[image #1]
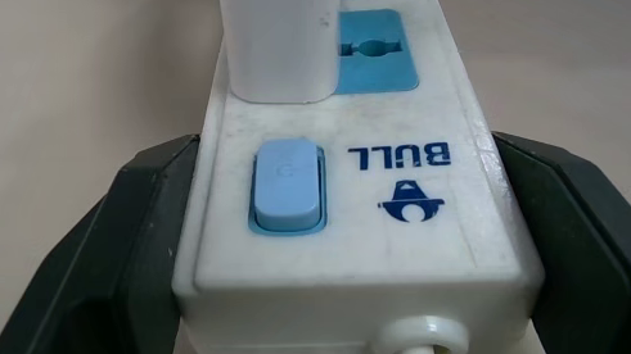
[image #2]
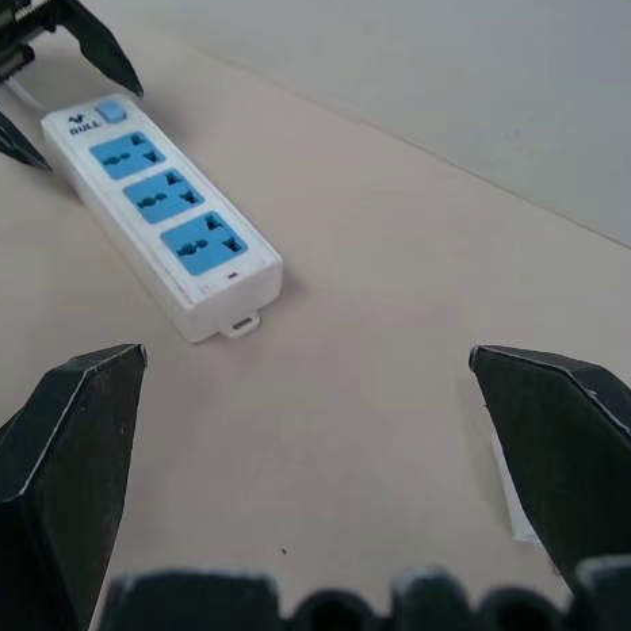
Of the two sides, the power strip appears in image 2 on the left.
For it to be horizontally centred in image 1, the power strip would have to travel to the left.
